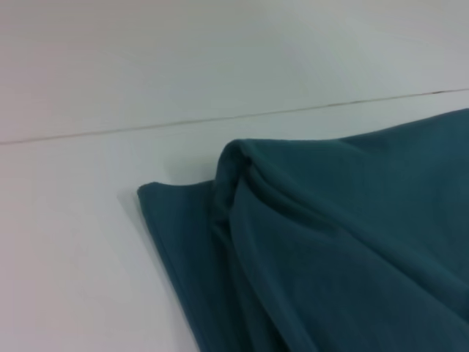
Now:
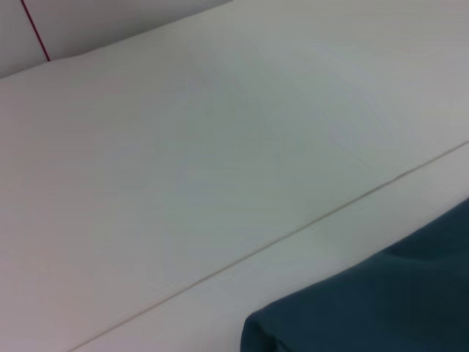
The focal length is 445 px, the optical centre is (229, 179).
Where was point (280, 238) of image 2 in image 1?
[254, 114]
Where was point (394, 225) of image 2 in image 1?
[344, 132]
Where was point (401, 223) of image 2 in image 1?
[349, 133]
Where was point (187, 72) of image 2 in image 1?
out of view
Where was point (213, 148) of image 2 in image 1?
[205, 29]
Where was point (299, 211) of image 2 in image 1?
[272, 100]
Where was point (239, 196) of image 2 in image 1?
[223, 73]
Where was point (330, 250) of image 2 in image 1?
[292, 134]
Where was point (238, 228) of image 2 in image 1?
[219, 96]
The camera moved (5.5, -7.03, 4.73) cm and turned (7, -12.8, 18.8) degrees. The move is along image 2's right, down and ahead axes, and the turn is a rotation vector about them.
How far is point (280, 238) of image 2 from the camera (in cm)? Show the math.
Match in image 1: (254, 114)
Lens distortion: small
With the camera's turn undone = (254, 114) rotated by (-7, 12.8, -18.8) degrees = (340, 146)
Parallax in y = 146 - 238 = -92 px
Pixels from centre = 146 - 179 = -33 px
Depth = (focal length * move down - pixels from centre * move ahead) / parallax = (445 * (-7.03) - (-33) * 4.73) / (-92) = (-3128.35 - (-156.09)) / (-92) = -2972.26 / (-92) = 32.3 cm
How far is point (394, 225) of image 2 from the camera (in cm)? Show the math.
Match in image 1: (344, 132)
Lens distortion: small
With the camera's turn undone = (344, 132) rotated by (-7, 12.8, -18.8) degrees = (440, 130)
Parallax in y = 130 - 225 = -95 px
Pixels from centre = 130 - 179 = -49 px
Depth = (focal length * move down - pixels from centre * move ahead) / parallax = (445 * (-7.03) - (-49) * 4.73) / (-95) = (-3128.35 - (-231.77)) / (-95) = -2896.58 / (-95) = 30.5 cm
